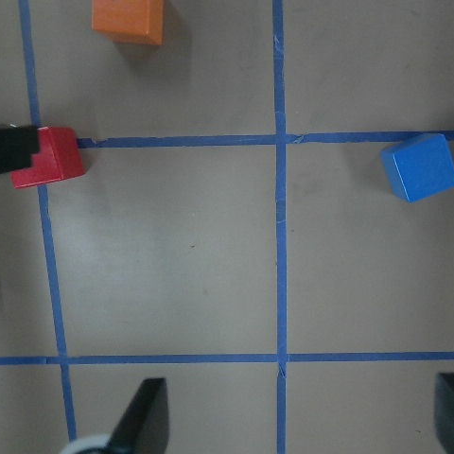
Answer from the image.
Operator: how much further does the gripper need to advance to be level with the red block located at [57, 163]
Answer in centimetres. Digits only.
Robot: 24.2
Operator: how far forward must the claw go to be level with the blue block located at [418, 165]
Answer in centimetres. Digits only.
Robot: 24.1
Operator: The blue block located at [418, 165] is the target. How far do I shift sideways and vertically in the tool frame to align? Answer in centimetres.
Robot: right by 12.1 and up by 9.0
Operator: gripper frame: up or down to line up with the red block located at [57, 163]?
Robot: up
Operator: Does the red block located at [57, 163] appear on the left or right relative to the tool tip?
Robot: left
